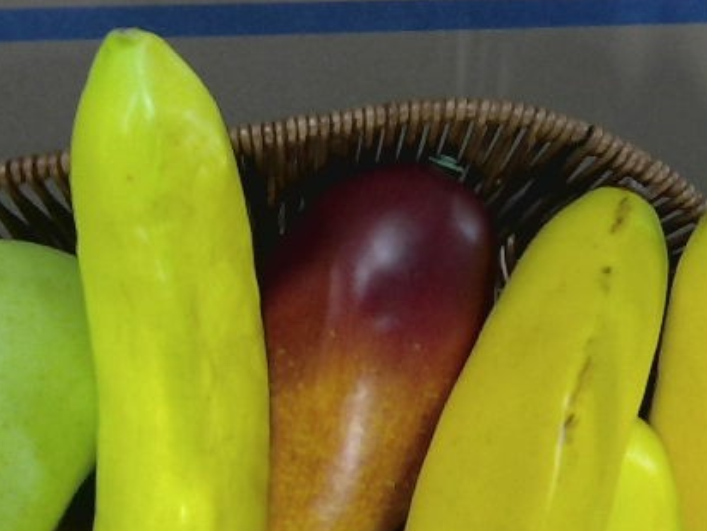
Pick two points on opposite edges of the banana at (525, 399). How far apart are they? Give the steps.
True size ~ 4.2 cm
Endpoints: (457, 381), (630, 427)
Size in the image = sqrt((630 - 457)**2 + (427 - 381)**2) = 179 px
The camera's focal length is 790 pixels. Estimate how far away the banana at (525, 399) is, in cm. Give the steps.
Distance from the camera = focal length * true size / size in the image = 790 * 4.2 / 179 = 18.5 cm
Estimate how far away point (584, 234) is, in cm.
20.1
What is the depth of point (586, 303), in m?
0.19
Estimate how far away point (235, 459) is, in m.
0.18
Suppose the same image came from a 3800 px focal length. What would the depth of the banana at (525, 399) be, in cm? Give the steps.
Distance from the camera = focal length * true size / size in the image = 3800 * 4.2 / 179 = 89.2 cm
